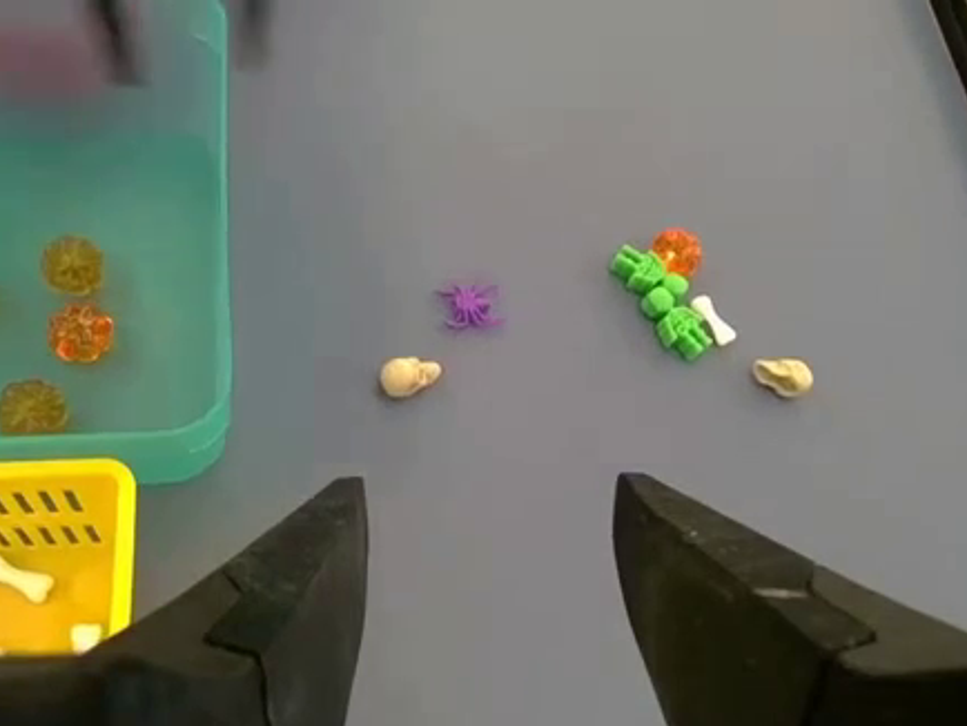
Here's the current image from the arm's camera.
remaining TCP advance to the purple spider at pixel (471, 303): 21 cm.
